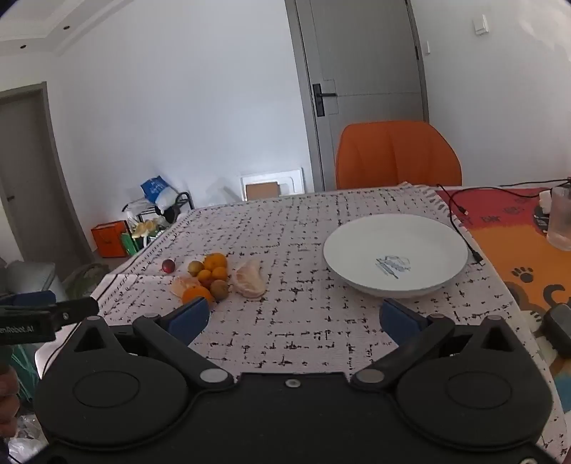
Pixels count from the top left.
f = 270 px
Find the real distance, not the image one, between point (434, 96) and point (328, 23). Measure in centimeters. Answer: My estimate is 86.7 cm.
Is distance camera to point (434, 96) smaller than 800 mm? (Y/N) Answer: N.
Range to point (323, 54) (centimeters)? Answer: 148.4 cm.
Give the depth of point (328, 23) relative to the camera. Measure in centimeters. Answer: Approximately 136.6 cm.
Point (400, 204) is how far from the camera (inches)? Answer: Approximately 21.7 in.
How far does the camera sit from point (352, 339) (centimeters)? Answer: Around 26.3 cm.
